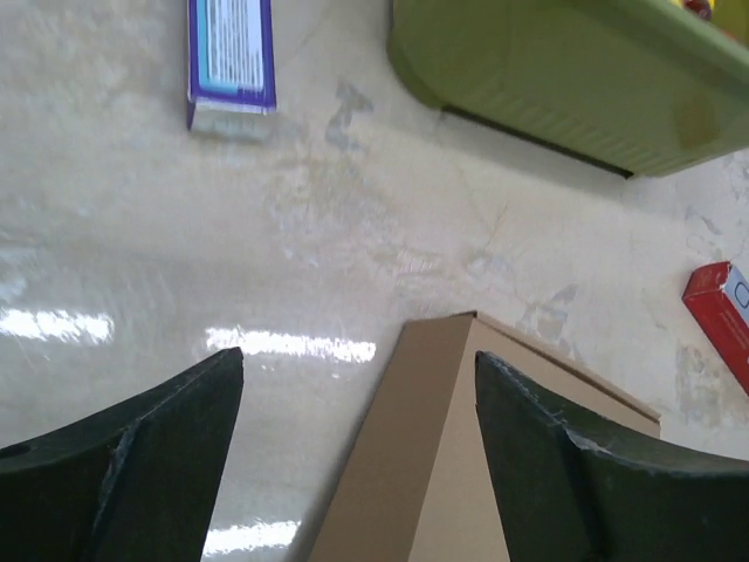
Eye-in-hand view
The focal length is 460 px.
is the gripper right of the paper box at (414, 494)
(Y/N)
=> N.
What's the horizontal offset of the purple carton at (229, 34) from the tool tip in this view, in centimetres? Round it. Positive means left.
=> 8
Camera-to-paper box at (414, 494) range, in centimetres? Round it.
=> 23
left or right of the jaws: the green tub at (630, 84)
=> right
How far forward is the purple carton at (229, 34), measured from the fingertips along where the gripper points, in centimetres? Round it.
=> 20
